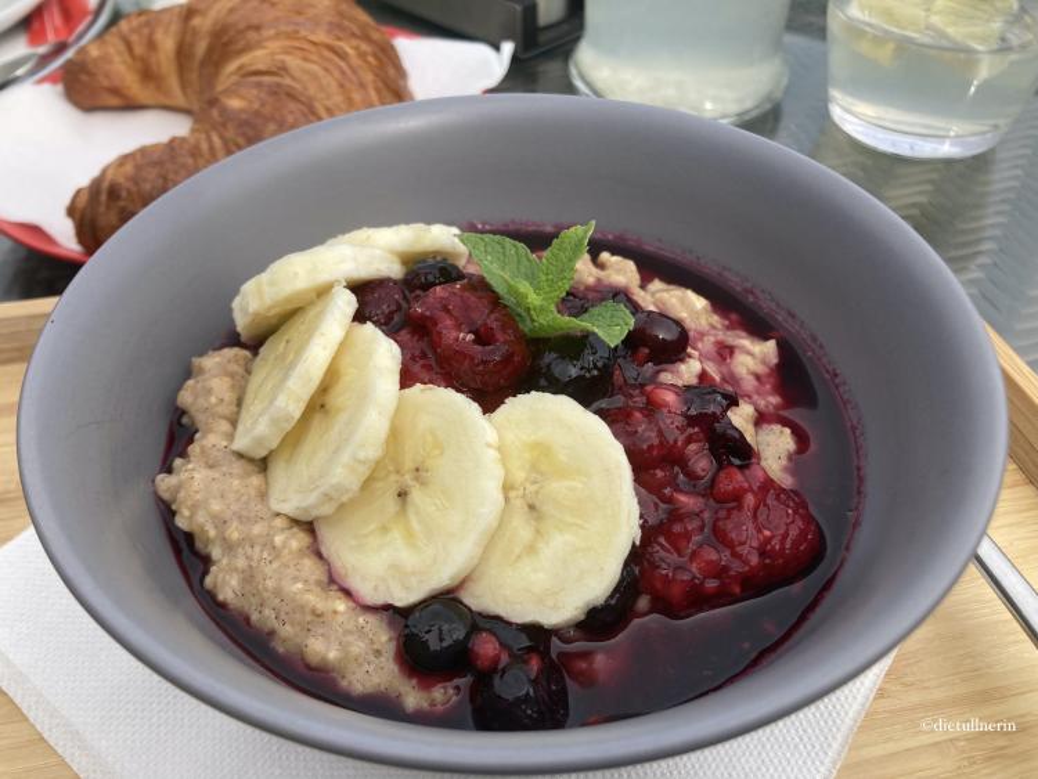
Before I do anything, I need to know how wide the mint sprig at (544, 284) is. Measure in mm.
21 millimeters
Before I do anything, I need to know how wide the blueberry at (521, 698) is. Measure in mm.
14 millimeters
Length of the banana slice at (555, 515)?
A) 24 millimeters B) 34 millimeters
B
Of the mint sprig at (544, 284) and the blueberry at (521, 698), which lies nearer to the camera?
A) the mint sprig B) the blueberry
B
